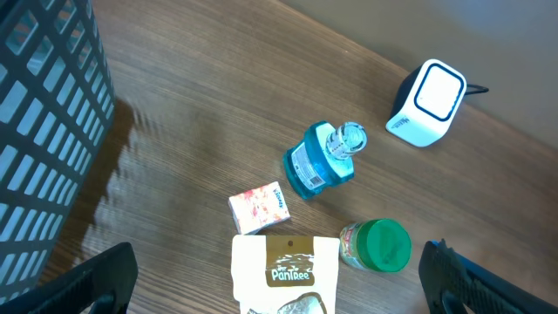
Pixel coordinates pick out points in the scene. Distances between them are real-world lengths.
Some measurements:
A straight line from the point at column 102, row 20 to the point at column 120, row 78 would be 0.106 m long.
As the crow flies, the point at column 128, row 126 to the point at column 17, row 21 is 0.247 m.
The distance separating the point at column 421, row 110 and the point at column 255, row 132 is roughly 0.275 m.
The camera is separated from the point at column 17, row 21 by 0.160 m.
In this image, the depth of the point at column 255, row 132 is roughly 0.443 m.
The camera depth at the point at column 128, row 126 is 0.396 m.
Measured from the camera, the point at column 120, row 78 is 0.413 m away.
